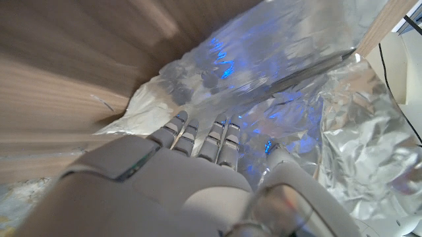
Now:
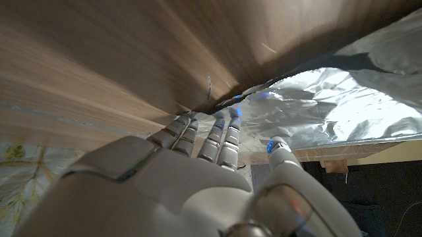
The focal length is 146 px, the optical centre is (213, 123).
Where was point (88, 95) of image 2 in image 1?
out of view
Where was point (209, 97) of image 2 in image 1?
[111, 108]
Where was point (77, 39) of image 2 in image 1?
out of view
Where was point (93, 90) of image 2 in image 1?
out of view
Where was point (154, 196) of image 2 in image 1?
on the gripper
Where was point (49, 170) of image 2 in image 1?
out of view
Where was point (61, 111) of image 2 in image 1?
out of view
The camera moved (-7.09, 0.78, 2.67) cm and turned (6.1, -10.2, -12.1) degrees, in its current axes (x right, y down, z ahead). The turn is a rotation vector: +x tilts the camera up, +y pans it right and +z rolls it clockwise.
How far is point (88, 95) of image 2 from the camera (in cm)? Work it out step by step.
In image 1: out of view, so can't triangulate
Depth by eye: about 14.3 cm
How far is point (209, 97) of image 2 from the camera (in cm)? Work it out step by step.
In image 1: (111, 108)
Lens distortion: small
Without the rotation = (111, 108) rotated by (-6.1, 10.2, 12.1) degrees = (150, 108)
Disparity in x = 150 - 209 = -59 px
Pixels from centre = 150 - 213 = -63 px
Depth = (focal length * move right - pixels from centre * move ahead) / disparity = (146 * (-7.09) - (-63) * 2.67) / (-59) = (-1035.14 - (-168.21)) / (-59) = -866.93 / (-59) = 14.7 cm
